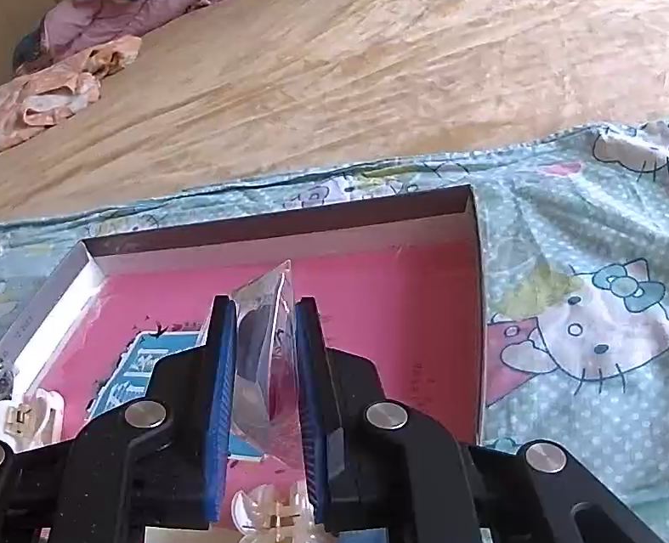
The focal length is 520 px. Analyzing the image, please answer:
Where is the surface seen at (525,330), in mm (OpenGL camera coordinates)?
(96, -32, -248)

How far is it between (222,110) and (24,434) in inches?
18.19

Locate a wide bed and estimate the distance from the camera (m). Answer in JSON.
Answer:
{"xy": [439, 52], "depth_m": 0.543}

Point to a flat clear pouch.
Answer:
(264, 358)

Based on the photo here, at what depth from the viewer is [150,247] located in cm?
37.4

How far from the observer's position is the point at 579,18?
1.660 ft

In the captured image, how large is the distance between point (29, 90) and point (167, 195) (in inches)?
29.74

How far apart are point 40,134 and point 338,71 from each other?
61.5 centimetres

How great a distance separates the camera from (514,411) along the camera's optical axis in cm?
22.0

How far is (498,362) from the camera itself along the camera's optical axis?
24.1 cm

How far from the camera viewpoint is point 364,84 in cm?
53.8

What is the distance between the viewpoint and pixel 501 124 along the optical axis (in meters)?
0.401

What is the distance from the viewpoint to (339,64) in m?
0.599

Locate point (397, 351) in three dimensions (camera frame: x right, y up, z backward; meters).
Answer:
(0.033, -0.041, -0.266)

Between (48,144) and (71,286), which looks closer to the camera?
(71,286)

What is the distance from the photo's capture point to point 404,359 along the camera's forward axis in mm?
261

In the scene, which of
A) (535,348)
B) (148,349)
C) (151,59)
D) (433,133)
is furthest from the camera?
(151,59)

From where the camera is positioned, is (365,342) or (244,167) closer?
(365,342)

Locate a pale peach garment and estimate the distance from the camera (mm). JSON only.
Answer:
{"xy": [31, 103], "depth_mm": 917}

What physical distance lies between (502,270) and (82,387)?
26.8 centimetres
